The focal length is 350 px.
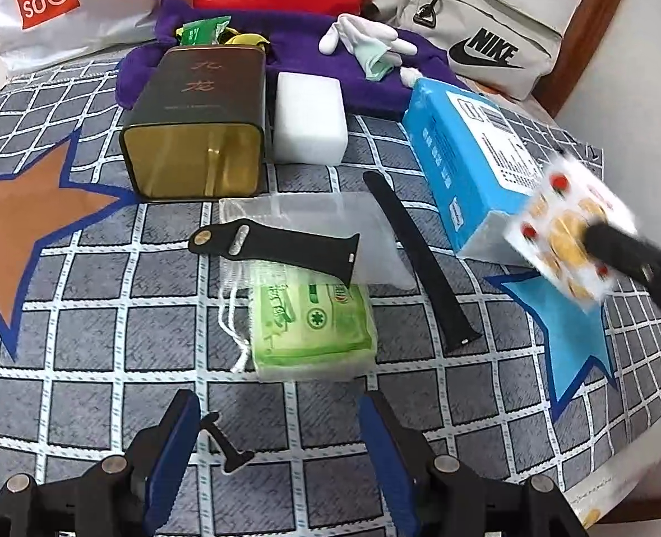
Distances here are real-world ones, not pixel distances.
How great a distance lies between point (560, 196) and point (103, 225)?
26.0 centimetres

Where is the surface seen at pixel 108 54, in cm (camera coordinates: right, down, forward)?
(-25.6, -28.0, 30.1)

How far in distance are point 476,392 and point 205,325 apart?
158mm

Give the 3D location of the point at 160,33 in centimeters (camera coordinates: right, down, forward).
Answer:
(-16.6, -26.1, 27.3)

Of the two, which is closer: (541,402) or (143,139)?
(143,139)

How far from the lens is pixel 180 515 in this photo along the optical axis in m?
0.111

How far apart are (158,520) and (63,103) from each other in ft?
1.212

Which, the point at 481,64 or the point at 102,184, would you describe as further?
the point at 481,64

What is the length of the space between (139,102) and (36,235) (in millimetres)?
110

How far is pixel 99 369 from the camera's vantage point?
136 millimetres

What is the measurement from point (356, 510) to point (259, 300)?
11.1 cm

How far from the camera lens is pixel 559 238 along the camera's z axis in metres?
0.150

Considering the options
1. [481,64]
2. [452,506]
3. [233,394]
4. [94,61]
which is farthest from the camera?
[481,64]

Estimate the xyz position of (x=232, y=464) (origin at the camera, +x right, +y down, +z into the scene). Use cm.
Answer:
(-4.2, 8.8, 13.2)

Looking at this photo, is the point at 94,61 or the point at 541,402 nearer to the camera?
the point at 541,402

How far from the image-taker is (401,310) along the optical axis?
196 mm

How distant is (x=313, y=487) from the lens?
135mm

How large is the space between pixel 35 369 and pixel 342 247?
17.6 cm

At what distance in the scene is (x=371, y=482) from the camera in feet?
0.470

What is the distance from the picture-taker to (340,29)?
1.180 ft

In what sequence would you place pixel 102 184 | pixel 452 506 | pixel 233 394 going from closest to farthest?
pixel 452 506 → pixel 233 394 → pixel 102 184

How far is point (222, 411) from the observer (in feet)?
0.471

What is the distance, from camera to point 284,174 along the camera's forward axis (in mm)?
233
